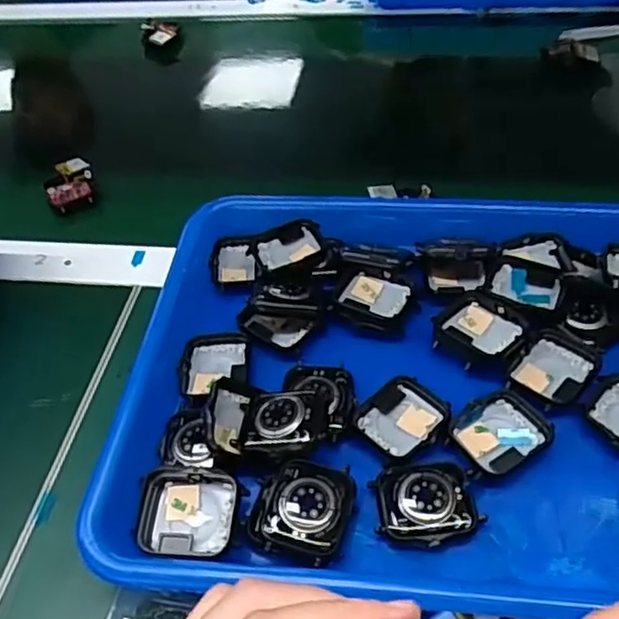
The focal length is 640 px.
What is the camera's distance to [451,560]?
275 mm

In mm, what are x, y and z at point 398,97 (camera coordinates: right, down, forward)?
(161, -386, 1172)

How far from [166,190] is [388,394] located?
4.823 feet

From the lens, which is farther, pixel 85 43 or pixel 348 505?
pixel 85 43

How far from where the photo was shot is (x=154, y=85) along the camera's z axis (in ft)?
5.155

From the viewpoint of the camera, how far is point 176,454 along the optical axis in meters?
0.309

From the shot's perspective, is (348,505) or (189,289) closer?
(348,505)

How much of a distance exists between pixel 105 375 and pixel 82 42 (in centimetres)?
132.3

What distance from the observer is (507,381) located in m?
0.326

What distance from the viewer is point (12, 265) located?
0.448 m

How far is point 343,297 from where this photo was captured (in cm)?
36.8

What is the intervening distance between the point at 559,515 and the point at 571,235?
186mm

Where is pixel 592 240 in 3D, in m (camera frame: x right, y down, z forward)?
(0.175, -0.042, 0.398)

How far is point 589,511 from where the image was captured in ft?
0.938

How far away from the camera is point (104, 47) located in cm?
148.7

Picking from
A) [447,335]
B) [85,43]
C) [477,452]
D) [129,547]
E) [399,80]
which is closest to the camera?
[129,547]

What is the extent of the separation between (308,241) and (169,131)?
1339mm

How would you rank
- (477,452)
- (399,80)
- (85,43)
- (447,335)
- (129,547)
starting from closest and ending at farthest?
(129,547)
(477,452)
(447,335)
(399,80)
(85,43)

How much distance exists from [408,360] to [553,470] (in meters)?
0.090

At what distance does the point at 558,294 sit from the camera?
0.358m

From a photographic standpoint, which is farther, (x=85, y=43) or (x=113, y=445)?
(x=85, y=43)

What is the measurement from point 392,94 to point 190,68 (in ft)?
1.979

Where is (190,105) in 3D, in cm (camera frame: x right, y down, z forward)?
(-29.8, -51.0, 161.1)
